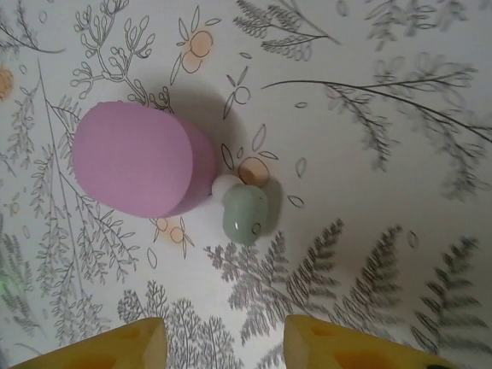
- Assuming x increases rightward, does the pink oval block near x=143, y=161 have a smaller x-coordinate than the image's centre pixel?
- Yes
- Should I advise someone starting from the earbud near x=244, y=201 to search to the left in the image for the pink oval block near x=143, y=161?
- Yes
